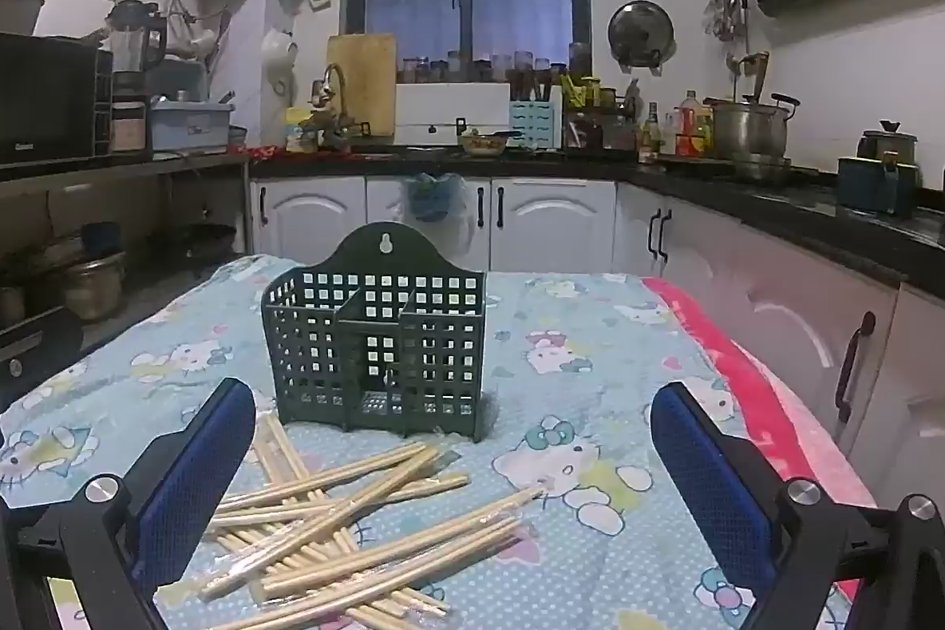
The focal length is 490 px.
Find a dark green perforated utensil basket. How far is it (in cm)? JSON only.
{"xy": [375, 333], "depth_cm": 36.3}
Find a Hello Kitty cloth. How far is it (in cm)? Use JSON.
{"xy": [610, 614], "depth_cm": 19.5}
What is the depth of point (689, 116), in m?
1.561
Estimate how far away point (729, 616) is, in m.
0.175
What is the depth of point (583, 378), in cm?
46.4
